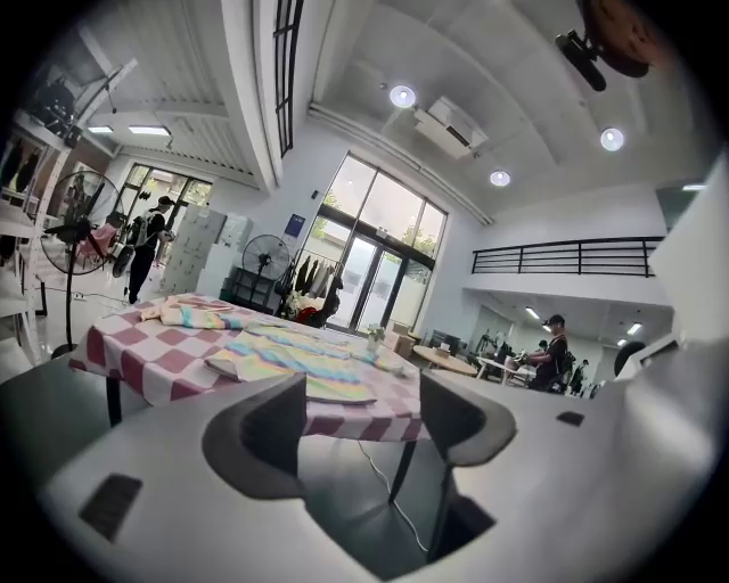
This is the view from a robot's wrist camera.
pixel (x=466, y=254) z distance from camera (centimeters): 495
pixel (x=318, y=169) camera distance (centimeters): 333
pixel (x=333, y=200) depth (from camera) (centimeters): 374
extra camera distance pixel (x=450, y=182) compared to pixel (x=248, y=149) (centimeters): 279
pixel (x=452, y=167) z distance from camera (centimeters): 413
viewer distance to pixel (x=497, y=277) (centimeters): 405
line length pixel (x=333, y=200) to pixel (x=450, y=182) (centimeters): 365
